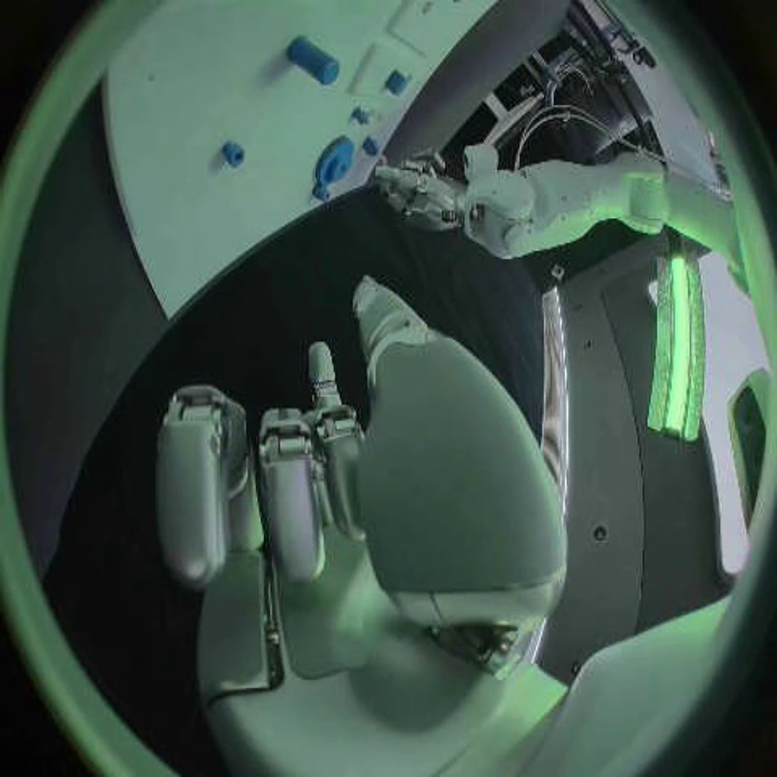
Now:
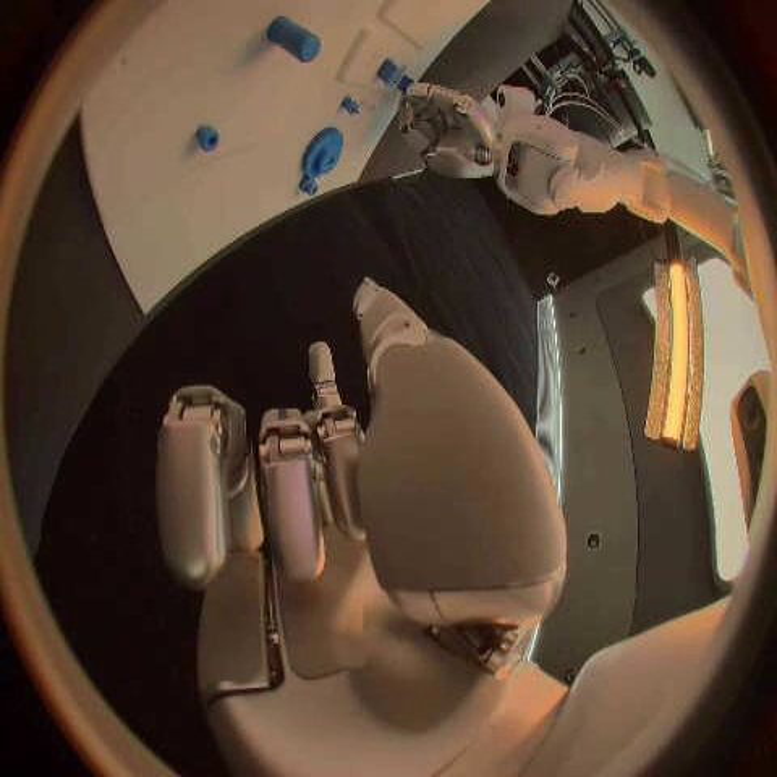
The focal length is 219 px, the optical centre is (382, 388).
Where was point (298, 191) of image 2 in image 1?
[312, 198]
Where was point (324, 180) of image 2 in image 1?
[336, 186]
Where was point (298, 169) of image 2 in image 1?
[313, 177]
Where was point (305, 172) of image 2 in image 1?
[318, 180]
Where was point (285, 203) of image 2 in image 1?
[301, 208]
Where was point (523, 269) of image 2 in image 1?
[528, 264]
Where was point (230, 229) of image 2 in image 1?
[250, 235]
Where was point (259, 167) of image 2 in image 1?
[278, 177]
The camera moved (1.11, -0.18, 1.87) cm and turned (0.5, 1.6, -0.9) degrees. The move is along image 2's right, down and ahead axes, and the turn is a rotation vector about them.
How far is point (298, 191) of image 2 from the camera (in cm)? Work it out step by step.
Match in image 1: (312, 198)
Lens distortion: too large to triangulate
Depth: about 24.9 cm
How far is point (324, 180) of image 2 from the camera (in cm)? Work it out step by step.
Match in image 1: (336, 186)
Lens distortion: too large to triangulate
Depth: about 27.5 cm
